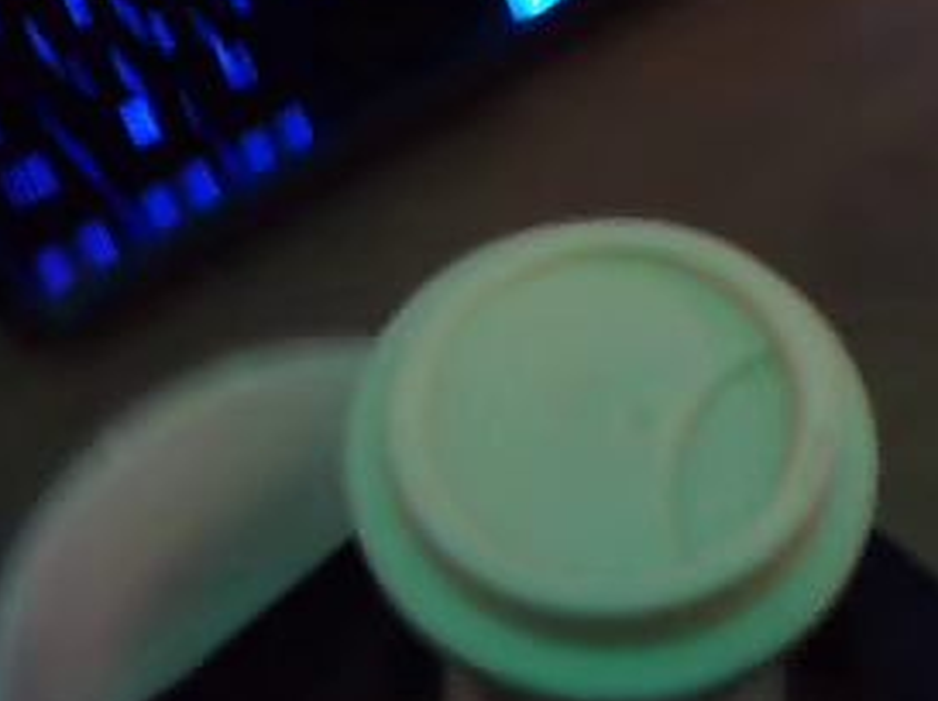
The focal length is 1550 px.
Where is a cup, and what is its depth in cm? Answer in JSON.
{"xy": [613, 431], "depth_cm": 9.1}
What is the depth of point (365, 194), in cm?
34.7
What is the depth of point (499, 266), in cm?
9.9
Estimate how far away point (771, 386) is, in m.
0.09
